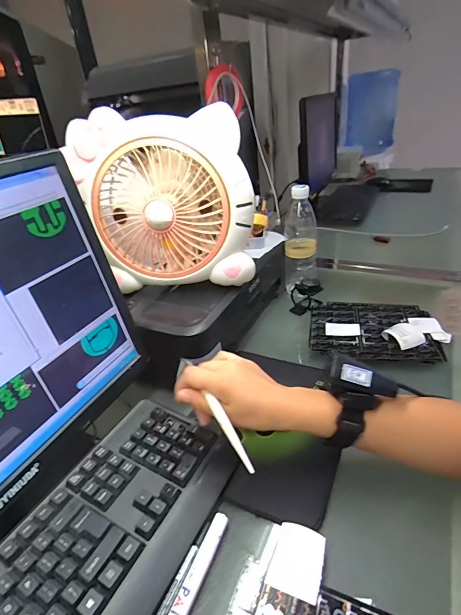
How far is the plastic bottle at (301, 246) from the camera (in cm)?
74.3
